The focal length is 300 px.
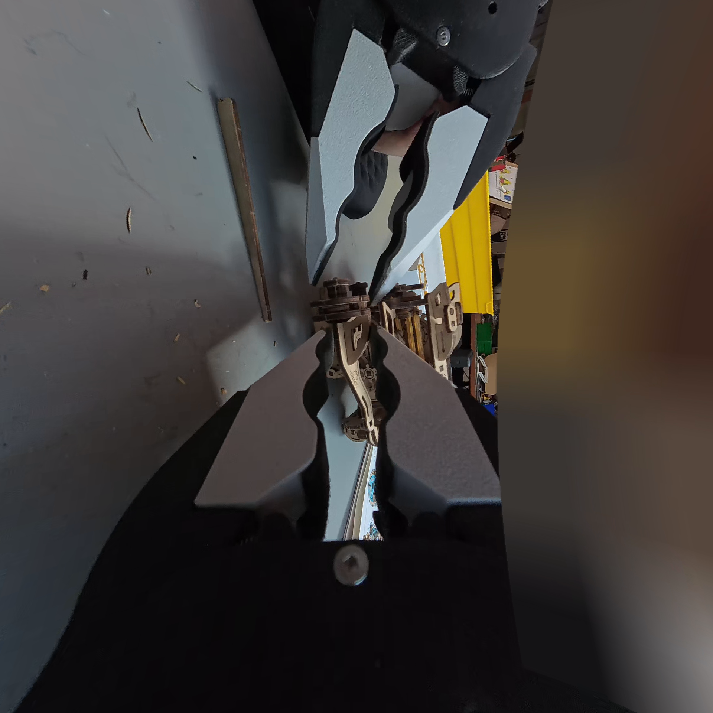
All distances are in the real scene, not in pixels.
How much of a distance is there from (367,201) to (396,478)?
23.8cm

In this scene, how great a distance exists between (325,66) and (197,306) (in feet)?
0.362

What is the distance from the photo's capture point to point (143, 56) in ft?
0.335

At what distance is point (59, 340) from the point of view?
80 mm

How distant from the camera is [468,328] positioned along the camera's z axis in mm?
2380

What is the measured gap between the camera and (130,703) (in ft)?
0.123

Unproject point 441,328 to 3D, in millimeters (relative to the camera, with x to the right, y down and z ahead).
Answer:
(46, -15, 163)

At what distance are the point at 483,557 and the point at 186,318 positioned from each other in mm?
117

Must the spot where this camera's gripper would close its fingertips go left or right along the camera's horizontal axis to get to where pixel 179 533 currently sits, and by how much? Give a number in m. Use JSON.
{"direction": "left", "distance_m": 0.033}

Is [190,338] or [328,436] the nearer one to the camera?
[190,338]

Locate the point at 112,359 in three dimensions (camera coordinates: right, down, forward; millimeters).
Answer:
(-74, 1, 91)

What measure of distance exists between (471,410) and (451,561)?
1.75 inches

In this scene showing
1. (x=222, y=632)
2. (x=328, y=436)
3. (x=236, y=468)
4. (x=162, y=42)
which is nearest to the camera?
(x=222, y=632)

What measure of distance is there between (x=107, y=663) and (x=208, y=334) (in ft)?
0.327

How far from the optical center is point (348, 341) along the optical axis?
14.8 cm

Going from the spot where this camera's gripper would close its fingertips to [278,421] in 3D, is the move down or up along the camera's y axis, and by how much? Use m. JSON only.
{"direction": "down", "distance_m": 0.031}

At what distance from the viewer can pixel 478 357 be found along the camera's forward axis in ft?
7.150

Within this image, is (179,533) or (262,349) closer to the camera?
(179,533)

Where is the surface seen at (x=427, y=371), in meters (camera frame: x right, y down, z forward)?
(0.024, 0.005, 0.104)

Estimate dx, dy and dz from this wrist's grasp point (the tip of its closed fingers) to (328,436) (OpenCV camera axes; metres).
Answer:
(-0.018, 0.067, 0.051)

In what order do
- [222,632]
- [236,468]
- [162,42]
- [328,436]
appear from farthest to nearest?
1. [328,436]
2. [162,42]
3. [236,468]
4. [222,632]

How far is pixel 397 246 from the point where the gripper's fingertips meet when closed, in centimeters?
4.9

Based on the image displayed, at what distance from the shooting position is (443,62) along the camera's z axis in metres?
0.129

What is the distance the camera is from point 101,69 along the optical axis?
9.1 centimetres

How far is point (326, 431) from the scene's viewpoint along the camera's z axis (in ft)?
0.664

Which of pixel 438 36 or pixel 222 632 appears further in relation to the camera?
pixel 438 36

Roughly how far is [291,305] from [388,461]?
122 mm
